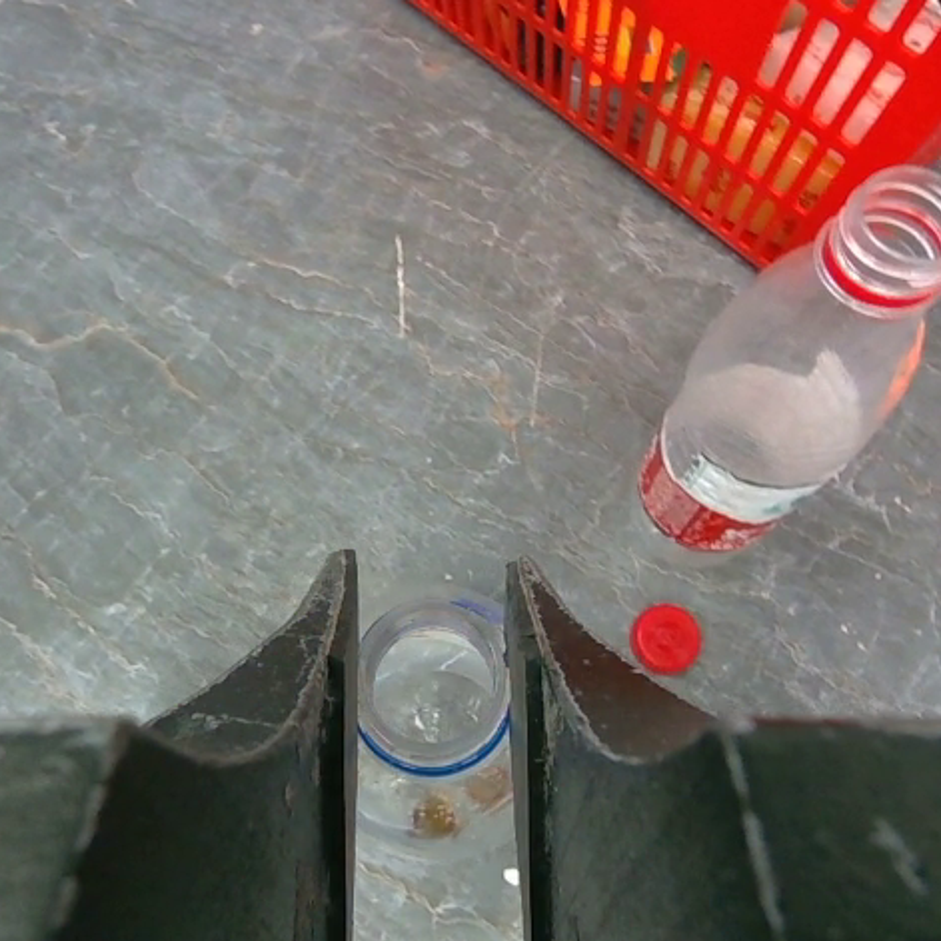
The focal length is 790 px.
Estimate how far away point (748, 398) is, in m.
0.237
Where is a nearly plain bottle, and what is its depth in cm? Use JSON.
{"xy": [802, 368], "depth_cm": 21.9}
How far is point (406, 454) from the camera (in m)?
0.409
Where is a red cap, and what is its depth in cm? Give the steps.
Pixel: (664, 630)
Edges: (632, 638), (700, 638)
Size in the image = 700 − 632 = 68 px
Actual size ≈ 3.1 cm
Distance from the camera = focal length × actual size ÷ size in the image = 790 × 3.1 ÷ 68 = 36.0 cm
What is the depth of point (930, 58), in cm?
27.4
